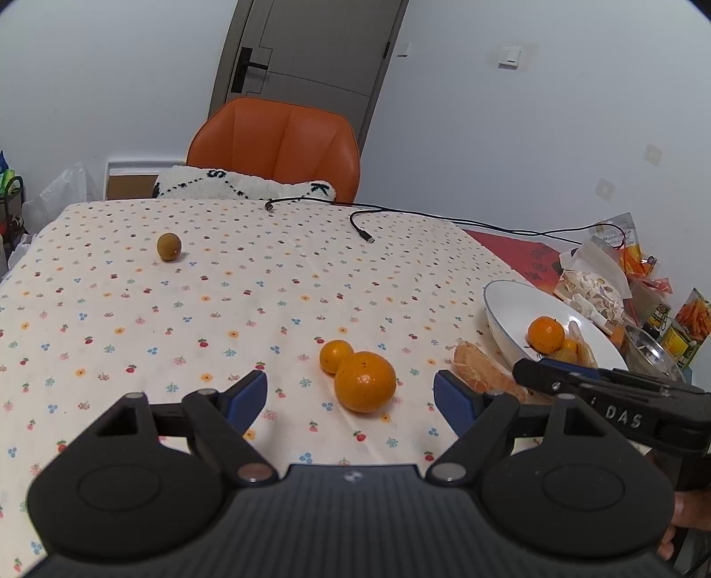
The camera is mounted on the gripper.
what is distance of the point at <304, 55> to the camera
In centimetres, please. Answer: 134.4 centimeters
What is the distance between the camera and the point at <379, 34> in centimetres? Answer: 142.0 centimeters
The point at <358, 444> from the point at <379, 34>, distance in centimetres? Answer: 199.0 centimeters
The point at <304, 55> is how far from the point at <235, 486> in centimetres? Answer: 182.1 centimeters
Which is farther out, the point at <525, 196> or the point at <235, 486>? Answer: the point at <525, 196>
